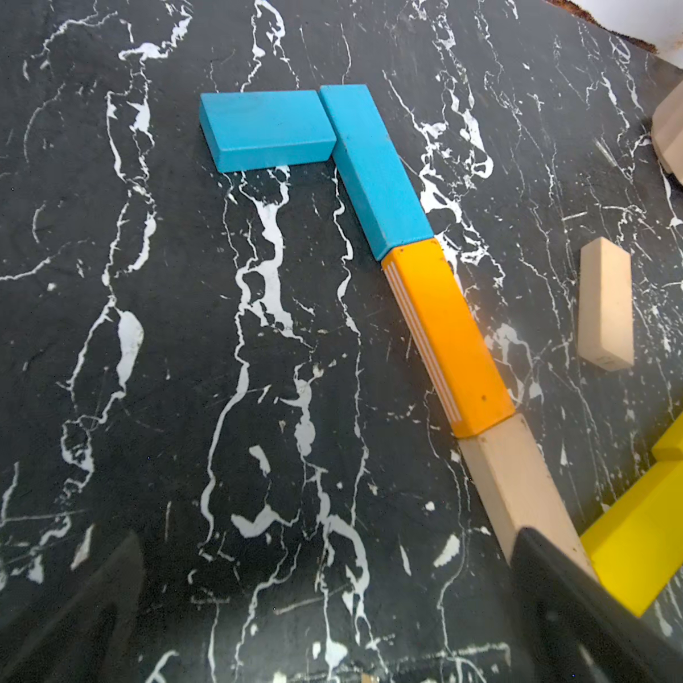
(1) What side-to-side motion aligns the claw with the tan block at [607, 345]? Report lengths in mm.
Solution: Around 152 millimeters to the right.
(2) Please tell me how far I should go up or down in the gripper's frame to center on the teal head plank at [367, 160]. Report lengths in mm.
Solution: Move the gripper 73 millimeters up.
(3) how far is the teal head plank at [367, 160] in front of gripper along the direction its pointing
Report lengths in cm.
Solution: Roughly 14.6 centimeters ahead of the tips.
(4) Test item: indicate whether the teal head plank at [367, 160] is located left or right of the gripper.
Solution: My answer: right.
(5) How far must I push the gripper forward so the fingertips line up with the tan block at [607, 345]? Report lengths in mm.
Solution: Something like 120 millimeters.
